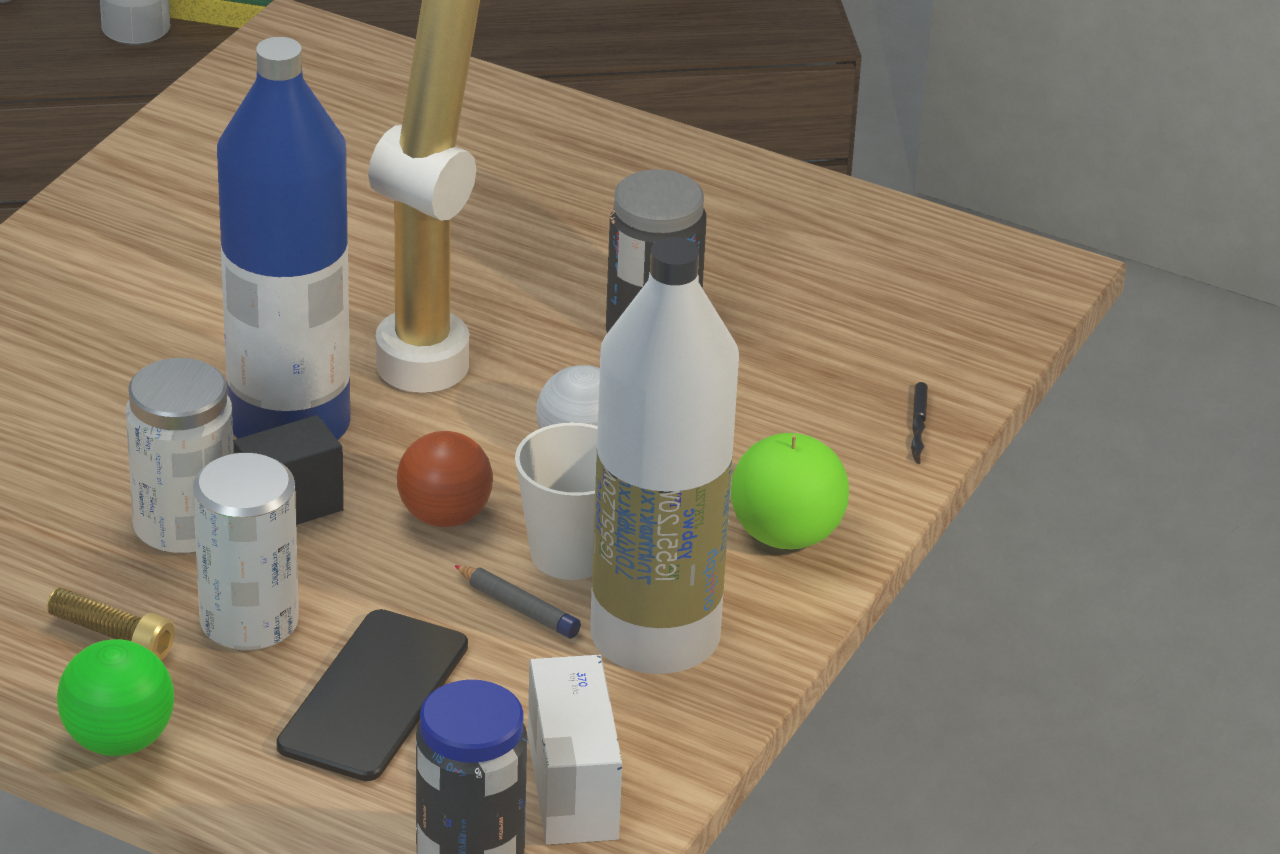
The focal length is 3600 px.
How far back from the lens is the jar at column 471, row 771?
=> Roughly 2.16 m
How far away from the viewer does the box at column 574, row 749 sit?
=> Roughly 2.23 m
How far is the box at column 574, row 749 away from the bottle at column 663, row 471?
=> Roughly 0.19 m
